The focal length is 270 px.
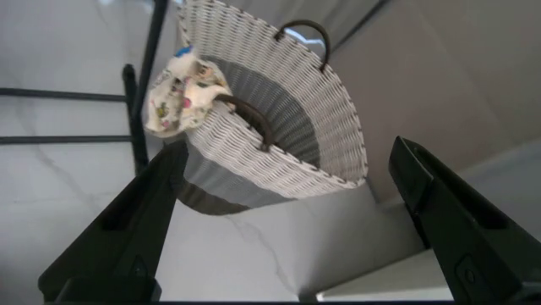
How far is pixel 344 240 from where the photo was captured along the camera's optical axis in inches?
42.76

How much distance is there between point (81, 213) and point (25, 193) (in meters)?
0.12

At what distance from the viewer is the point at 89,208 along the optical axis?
70.5 centimetres

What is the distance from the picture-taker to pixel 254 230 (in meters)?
0.90

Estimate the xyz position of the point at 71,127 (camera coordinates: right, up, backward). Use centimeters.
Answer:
(-53.7, 6.4, -75.8)

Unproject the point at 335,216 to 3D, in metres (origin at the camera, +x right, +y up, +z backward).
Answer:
(0.283, -0.266, -1.113)

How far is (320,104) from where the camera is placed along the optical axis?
74.3cm

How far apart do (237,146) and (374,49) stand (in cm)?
105.2

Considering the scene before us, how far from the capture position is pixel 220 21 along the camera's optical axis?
64.6cm

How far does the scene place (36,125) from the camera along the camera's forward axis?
2.353 ft

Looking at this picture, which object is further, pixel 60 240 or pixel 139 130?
pixel 139 130

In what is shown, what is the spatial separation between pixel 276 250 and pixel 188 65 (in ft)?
2.21

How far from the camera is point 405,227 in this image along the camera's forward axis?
130.4 centimetres

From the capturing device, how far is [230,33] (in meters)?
0.67

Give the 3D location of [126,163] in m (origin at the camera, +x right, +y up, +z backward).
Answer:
(-0.403, -0.036, -0.795)

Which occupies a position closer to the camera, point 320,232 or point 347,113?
point 347,113

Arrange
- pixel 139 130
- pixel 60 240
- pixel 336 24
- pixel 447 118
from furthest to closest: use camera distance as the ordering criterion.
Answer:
1. pixel 336 24
2. pixel 447 118
3. pixel 139 130
4. pixel 60 240

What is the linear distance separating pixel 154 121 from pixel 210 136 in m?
0.11

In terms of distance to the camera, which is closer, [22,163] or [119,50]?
[22,163]

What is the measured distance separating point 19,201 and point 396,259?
131.0cm

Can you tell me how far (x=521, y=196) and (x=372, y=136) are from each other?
0.57 meters

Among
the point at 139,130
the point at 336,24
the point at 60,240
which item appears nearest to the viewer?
the point at 60,240

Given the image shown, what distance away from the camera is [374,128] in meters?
1.28
